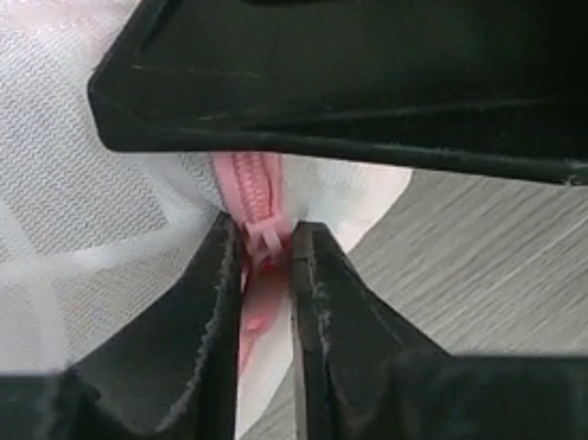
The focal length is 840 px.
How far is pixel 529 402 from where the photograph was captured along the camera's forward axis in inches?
1.35

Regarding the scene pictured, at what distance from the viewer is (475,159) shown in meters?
0.10

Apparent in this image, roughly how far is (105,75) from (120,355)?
0.185 ft

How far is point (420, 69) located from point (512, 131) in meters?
0.01

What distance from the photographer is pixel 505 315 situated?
1.083ft

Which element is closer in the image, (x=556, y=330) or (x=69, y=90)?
(x=69, y=90)

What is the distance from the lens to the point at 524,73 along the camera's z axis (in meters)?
0.10

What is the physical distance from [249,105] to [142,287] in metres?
0.04

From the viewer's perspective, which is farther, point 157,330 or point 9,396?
point 157,330

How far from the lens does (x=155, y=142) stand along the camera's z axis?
0.429ft

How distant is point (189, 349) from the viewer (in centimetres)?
8.8

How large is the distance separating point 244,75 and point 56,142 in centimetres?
3.9

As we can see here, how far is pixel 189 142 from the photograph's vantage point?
0.13 m

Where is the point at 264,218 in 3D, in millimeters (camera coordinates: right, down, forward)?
(-5, 0, 141)

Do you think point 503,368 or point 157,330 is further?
point 157,330

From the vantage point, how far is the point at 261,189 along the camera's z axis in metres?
0.14

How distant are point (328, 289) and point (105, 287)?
5.4cm

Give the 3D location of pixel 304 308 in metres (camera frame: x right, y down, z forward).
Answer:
(0.001, 0.011, 0.103)

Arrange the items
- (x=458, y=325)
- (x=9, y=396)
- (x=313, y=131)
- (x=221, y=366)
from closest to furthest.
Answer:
(x=9, y=396), (x=221, y=366), (x=313, y=131), (x=458, y=325)

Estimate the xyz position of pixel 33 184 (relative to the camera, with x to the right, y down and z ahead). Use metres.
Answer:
(-0.044, -0.006, 0.142)

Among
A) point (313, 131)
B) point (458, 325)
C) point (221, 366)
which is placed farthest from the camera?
point (458, 325)

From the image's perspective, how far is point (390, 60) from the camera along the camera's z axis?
0.11m

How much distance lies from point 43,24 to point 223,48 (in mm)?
36
